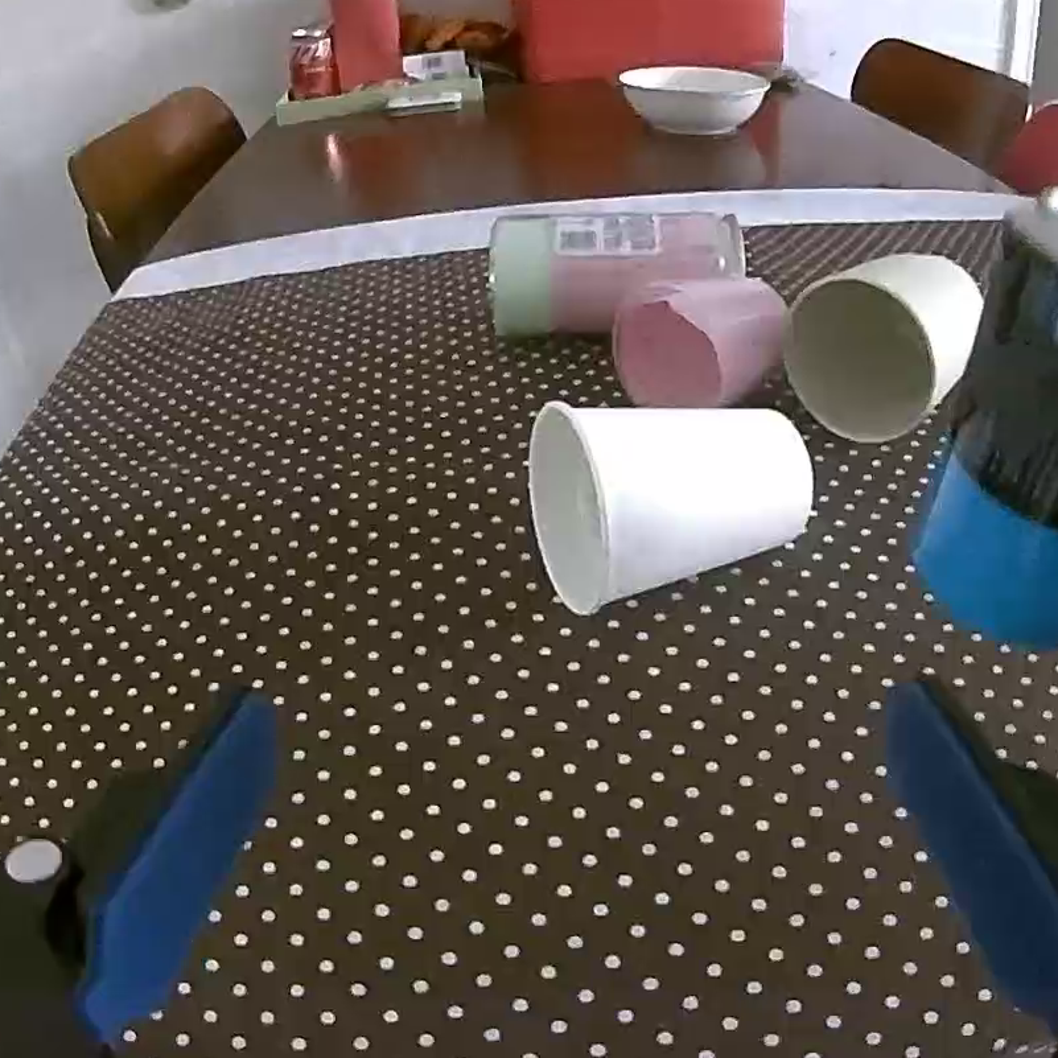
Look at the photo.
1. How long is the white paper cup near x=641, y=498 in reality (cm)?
11 centimetres
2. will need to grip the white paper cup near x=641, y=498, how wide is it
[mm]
58 millimetres
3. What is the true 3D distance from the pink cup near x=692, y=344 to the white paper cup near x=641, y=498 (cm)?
12 centimetres
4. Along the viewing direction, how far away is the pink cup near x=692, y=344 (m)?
0.35 metres
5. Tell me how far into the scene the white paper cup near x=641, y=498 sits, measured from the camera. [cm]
25 centimetres
